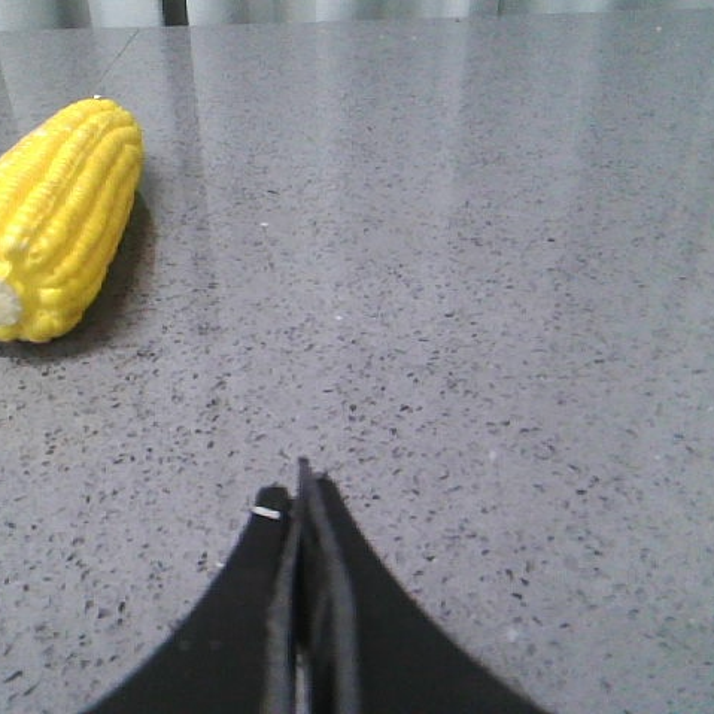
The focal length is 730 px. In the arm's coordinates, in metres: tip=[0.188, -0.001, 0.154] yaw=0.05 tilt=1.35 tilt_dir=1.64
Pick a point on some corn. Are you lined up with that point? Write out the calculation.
Corn: at (26, 245)
Where the gripper would land if lowered vertically: (324, 711)
Gap right in the picture ≈ -0.081 m
Gap up in the picture ≈ 0.117 m
Picture right, in the arm's axes = (cos(yaw), sin(yaw)) = (cos(0.05), sin(0.05)) = (0.999, 0.050)
Picture up, in the arm's axes = (-sin(yaw), cos(yaw)) = (-0.050, 0.999)
Move = gap right × picture right + gap up × picture up = -0.081 × (0.999, 0.050) + 0.117 × (-0.050, 0.999) = (-0.087, 0.113) m
New position = tip + move = (0.188, -0.001) + (-0.087, 0.113) = (0.101, 0.112) m
Length of the move = √((-0.087)² + 0.113²) = 0.143 m
Lined up (within 0.02 m)? 0.143 ≥ 0.02, so no
